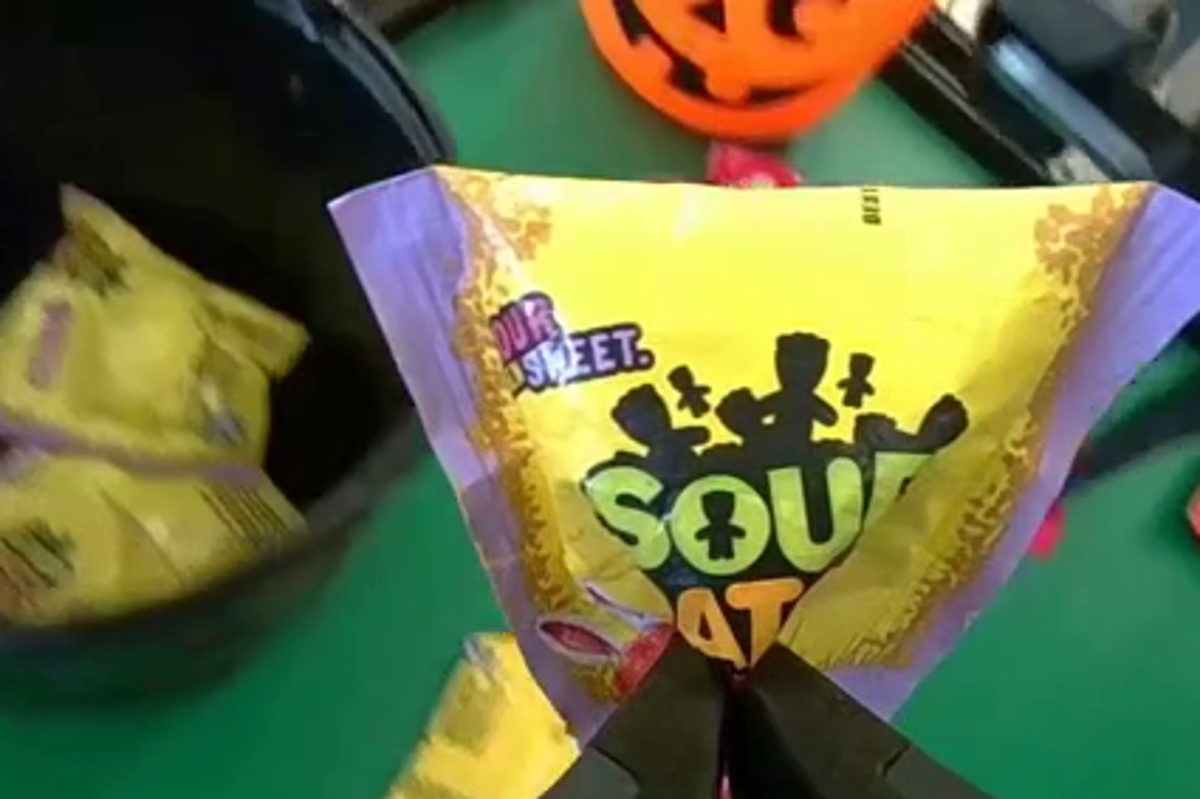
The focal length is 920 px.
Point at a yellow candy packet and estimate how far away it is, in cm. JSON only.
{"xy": [125, 362], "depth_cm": 25.7}
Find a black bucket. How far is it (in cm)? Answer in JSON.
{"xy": [216, 111], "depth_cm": 24.4}
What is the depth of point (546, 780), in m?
0.289
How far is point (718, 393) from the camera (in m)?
0.098
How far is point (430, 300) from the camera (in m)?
0.102
